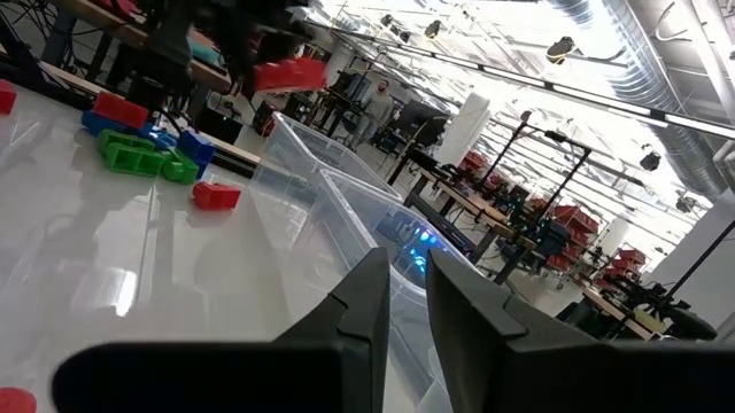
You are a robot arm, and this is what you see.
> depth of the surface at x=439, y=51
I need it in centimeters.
~574.4 cm.
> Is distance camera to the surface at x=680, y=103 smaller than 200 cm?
No.
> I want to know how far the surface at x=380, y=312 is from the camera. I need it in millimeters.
~72 mm.
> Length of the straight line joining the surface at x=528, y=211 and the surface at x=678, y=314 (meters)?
~1.680 m.
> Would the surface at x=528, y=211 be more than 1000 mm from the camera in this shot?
Yes.
